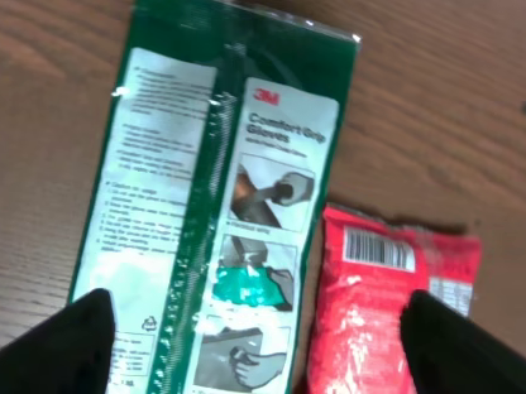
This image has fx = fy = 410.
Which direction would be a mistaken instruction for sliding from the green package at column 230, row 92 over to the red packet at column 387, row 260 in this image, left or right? left
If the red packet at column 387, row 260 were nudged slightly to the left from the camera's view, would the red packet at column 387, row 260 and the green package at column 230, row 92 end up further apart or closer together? closer together
